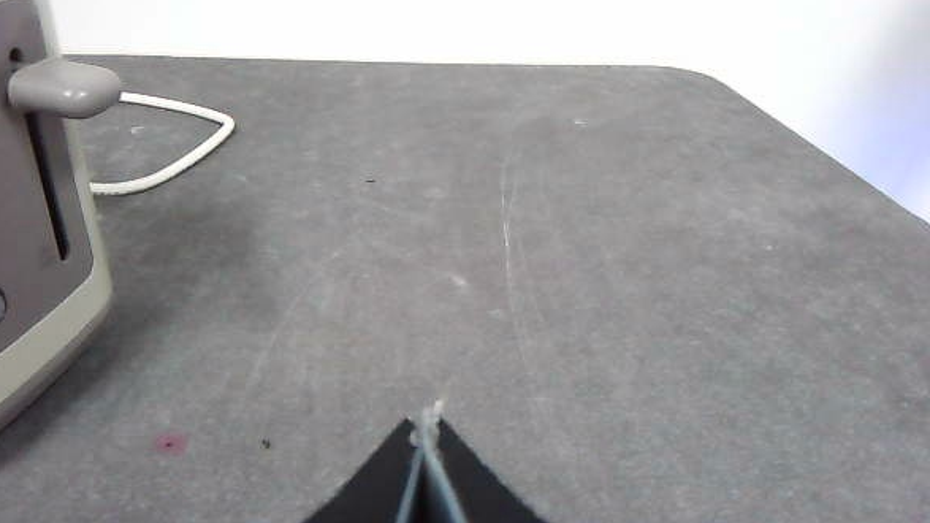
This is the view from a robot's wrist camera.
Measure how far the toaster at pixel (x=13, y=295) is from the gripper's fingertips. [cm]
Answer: About 19.5 cm from the toaster at pixel (x=13, y=295).
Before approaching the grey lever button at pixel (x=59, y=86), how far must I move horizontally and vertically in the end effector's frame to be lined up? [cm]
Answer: It's 12.2 cm left and 5.1 cm up in the gripper's frame.
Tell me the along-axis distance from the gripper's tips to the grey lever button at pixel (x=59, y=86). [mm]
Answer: Close to 127 mm.
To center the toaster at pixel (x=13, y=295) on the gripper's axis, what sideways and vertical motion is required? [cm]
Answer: The in-plane displacement from the gripper axis to the toaster at pixel (x=13, y=295) amounts to 15.0 cm left and 2.0 cm down.
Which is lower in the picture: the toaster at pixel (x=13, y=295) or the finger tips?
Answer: In the picture, the finger tips appear lower than the toaster at pixel (x=13, y=295).
